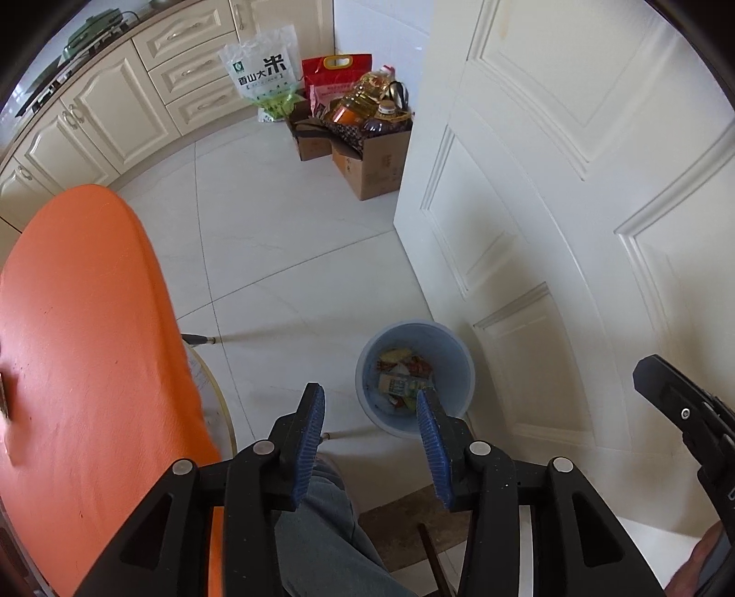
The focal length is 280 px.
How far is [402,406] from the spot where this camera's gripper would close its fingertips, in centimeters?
70.1

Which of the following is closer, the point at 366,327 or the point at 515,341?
the point at 515,341

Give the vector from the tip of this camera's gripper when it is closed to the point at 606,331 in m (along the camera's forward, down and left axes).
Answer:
(0.143, -0.025, -0.281)

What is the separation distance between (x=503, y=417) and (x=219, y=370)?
2.749ft

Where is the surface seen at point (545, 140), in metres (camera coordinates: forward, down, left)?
(0.257, -0.216, -0.206)

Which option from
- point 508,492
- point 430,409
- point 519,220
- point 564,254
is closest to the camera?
point 508,492

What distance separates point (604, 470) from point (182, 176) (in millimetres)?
1735

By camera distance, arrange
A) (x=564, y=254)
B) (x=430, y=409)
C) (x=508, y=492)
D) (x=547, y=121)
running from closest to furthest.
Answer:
(x=508, y=492)
(x=430, y=409)
(x=547, y=121)
(x=564, y=254)

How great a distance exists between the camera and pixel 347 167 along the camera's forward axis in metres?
0.97

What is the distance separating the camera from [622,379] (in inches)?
10.15

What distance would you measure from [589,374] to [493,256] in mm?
262

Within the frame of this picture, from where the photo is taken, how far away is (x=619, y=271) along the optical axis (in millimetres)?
229

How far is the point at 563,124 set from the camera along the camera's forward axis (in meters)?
0.22

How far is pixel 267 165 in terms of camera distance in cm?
108.3

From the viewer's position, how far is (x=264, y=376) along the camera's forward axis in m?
0.87

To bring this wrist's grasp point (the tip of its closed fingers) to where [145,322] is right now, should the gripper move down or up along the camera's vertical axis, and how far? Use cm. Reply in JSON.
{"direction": "up", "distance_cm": 3.5}

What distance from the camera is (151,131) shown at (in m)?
0.92

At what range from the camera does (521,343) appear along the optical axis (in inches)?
18.95

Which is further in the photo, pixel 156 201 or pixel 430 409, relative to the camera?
pixel 156 201

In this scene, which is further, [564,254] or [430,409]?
[564,254]

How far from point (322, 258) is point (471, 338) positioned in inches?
21.78

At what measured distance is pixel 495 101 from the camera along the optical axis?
297 mm

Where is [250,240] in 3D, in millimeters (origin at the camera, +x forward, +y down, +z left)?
(985, -298, 437)

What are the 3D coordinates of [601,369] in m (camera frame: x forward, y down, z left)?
(0.295, 0.060, -0.296)

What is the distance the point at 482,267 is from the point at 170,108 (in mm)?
1502

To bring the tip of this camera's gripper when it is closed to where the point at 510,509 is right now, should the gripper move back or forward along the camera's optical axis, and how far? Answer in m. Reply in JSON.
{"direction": "back", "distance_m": 0.075}

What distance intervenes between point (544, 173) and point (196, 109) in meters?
1.50
